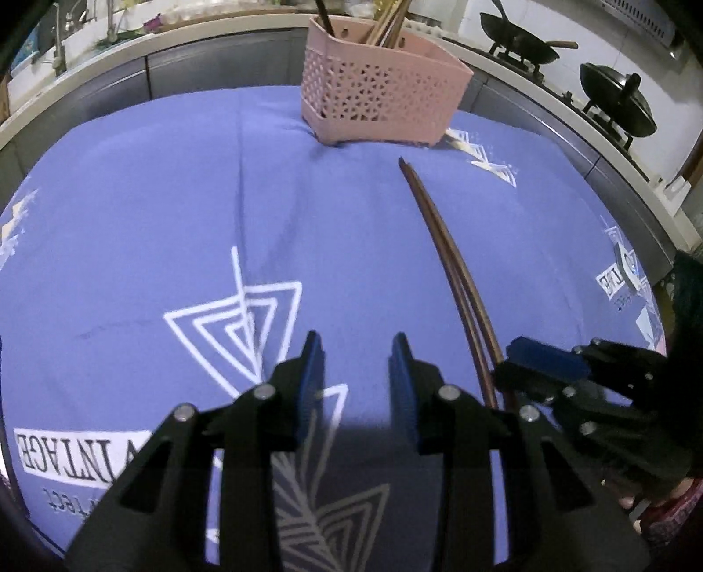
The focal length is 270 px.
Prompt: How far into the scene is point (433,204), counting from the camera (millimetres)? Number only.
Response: 212

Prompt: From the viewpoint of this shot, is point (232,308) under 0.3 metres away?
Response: Yes.

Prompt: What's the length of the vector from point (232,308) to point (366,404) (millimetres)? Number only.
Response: 87

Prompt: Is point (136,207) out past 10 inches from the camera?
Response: No.

